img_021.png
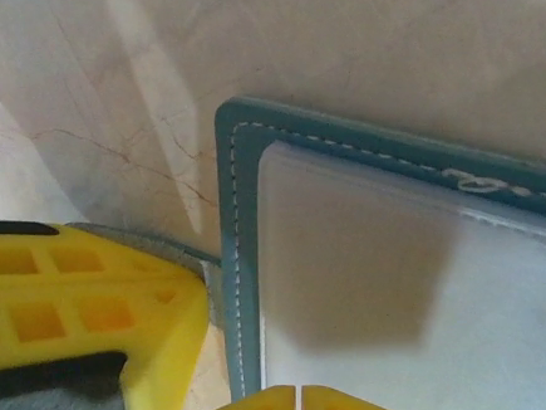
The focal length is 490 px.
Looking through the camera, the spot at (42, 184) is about 145 mm away.
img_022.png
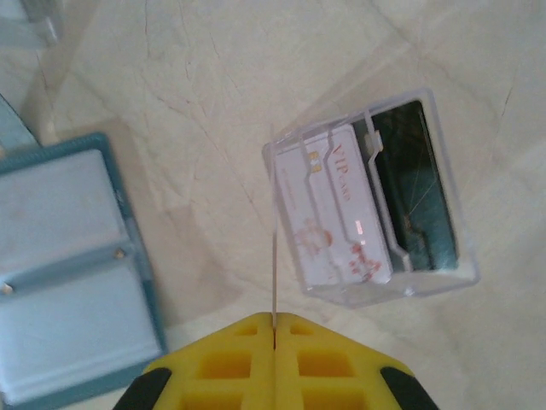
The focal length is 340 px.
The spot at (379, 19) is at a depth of 224 mm.
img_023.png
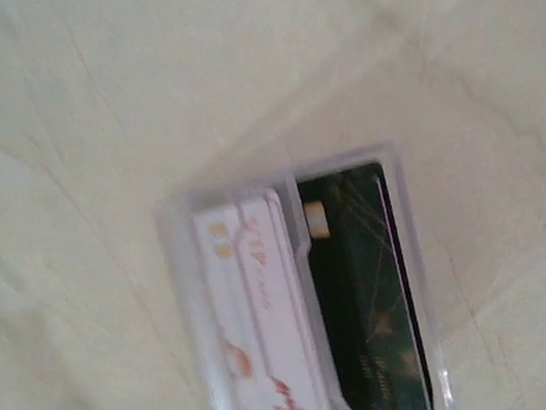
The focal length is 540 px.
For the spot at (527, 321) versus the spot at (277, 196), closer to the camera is the spot at (277, 196).
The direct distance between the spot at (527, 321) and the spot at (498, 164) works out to 69 mm.
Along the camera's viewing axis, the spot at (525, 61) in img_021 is 60 mm out.
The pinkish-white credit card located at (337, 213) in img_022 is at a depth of 193 mm.
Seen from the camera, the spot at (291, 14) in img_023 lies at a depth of 222 mm.
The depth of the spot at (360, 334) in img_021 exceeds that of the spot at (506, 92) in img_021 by 24 mm.
